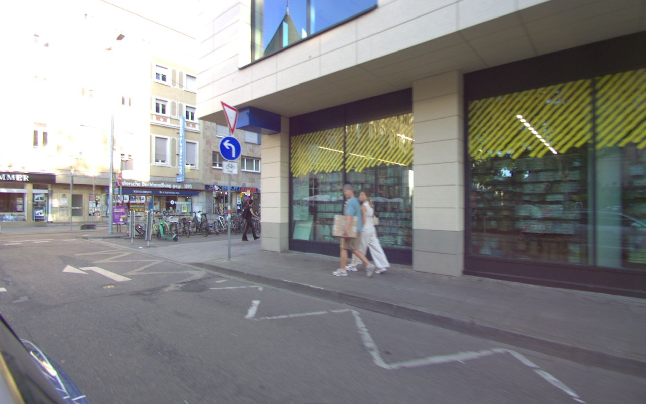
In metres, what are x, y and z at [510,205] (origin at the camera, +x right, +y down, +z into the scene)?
(3.45, 0.08, 6.00)

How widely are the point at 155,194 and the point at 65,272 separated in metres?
24.1

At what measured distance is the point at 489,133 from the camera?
624cm

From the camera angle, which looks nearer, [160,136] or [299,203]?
[299,203]

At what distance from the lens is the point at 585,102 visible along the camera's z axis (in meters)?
5.32

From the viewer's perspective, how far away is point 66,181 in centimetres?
2462

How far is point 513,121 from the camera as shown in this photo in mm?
6017

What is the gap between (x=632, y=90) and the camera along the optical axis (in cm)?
500

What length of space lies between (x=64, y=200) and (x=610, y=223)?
32.1m

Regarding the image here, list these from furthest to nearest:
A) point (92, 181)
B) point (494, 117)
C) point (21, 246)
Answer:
point (92, 181) > point (21, 246) > point (494, 117)

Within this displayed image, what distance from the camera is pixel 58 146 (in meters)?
24.7

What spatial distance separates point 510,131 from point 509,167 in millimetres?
648

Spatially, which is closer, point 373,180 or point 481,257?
point 481,257

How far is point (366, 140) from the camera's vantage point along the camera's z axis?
8075 mm

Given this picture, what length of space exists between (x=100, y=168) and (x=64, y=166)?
236 cm

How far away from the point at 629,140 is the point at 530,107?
4.74 ft

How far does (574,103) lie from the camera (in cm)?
542

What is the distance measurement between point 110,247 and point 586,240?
51.3ft

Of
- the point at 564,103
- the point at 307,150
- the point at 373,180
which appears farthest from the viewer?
the point at 373,180

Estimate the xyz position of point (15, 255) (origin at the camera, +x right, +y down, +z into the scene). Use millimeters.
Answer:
(-9086, 1591, 10073)

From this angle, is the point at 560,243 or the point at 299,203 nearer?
the point at 299,203

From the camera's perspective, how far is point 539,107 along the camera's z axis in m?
5.74

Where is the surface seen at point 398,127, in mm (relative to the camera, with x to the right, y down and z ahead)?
(1796, -1591, 7493)
